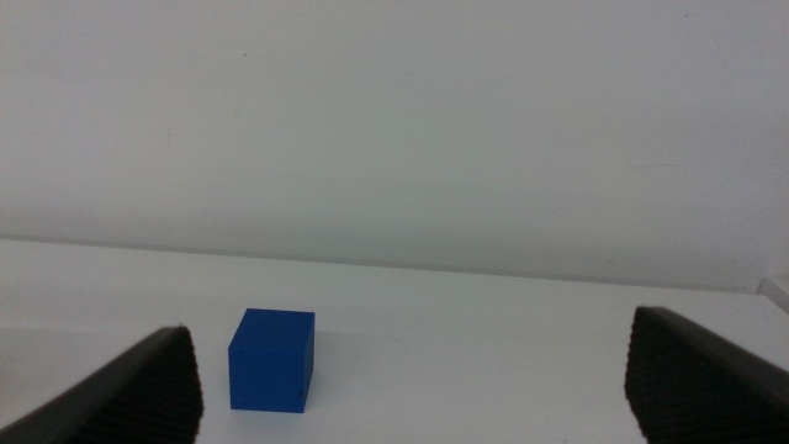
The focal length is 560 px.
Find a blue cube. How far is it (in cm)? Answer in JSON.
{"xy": [273, 360], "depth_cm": 37.0}
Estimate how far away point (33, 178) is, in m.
0.62
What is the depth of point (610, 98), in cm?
59.5
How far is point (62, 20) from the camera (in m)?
0.56
